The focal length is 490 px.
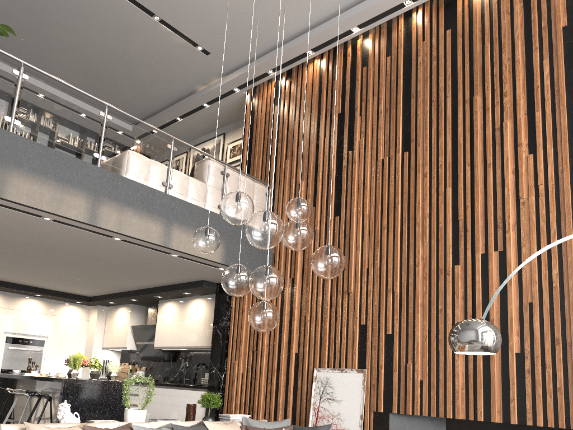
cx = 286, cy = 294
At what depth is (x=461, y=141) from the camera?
5172 mm

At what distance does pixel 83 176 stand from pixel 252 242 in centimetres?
266

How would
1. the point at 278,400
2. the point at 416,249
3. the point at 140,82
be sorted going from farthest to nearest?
1. the point at 140,82
2. the point at 278,400
3. the point at 416,249

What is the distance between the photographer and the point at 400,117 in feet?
18.8

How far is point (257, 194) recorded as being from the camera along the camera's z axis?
6.69 meters

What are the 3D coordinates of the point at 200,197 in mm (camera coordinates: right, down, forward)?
(-1045, -1170, 5921)

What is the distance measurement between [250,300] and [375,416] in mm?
2455

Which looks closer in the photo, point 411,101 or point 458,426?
point 458,426

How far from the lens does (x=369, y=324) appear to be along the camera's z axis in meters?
5.53

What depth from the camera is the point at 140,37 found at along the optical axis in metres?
6.96

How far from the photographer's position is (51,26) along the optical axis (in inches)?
269

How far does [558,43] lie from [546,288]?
238 centimetres

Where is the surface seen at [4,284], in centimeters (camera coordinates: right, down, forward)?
(-465, -18, 808)

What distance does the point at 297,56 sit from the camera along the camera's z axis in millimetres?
6847

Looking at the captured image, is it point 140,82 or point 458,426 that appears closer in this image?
point 458,426

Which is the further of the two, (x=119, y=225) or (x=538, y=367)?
(x=119, y=225)

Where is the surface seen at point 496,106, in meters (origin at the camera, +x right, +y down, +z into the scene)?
(2.14, -1.92, 5.00)

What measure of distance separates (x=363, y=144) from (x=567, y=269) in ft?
9.22

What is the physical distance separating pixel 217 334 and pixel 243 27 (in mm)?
4225

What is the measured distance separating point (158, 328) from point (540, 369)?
5981 mm

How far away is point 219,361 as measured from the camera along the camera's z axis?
688cm

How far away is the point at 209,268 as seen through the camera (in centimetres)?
630

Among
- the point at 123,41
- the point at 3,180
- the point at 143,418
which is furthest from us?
the point at 123,41
